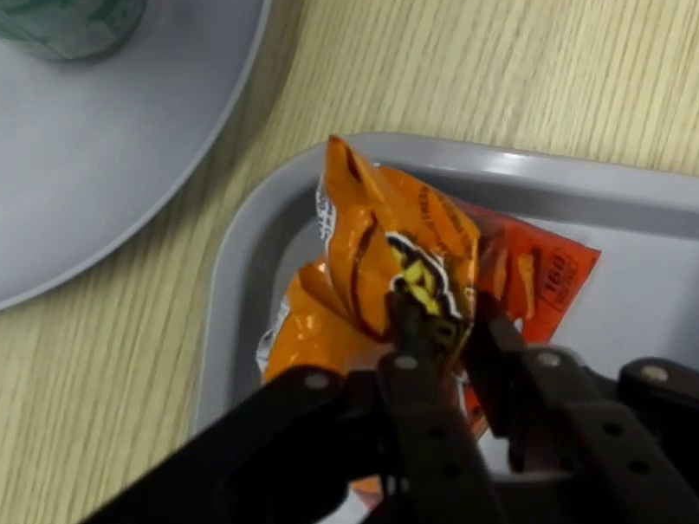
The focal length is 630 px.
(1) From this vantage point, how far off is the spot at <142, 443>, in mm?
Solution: approx. 222 mm
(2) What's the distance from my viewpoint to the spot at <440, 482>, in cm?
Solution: approx. 8.3 cm
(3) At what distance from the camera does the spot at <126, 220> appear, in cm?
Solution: approx. 20.3 cm
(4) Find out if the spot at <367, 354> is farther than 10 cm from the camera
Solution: yes
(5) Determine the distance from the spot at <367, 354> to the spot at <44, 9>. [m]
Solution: approx. 0.116 m
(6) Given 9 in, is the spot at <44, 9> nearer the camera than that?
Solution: yes
